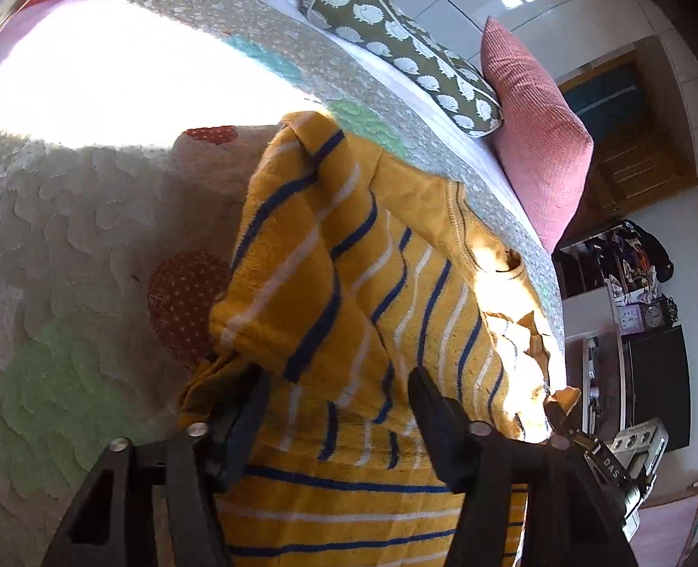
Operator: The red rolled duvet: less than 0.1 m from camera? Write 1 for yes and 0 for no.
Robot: There isn't a red rolled duvet in this view.
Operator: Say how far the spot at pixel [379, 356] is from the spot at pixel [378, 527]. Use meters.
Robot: 0.108 m
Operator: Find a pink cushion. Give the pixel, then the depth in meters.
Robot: [537, 127], 0.323 m
